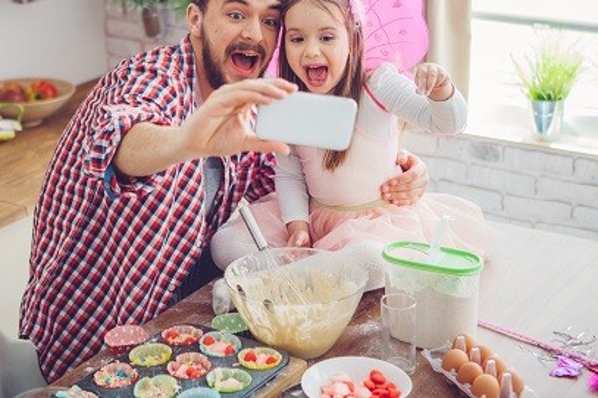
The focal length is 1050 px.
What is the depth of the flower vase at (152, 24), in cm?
385.7
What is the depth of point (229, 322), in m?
1.910
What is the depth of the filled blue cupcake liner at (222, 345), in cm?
180.5
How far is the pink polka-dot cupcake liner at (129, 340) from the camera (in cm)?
186.0
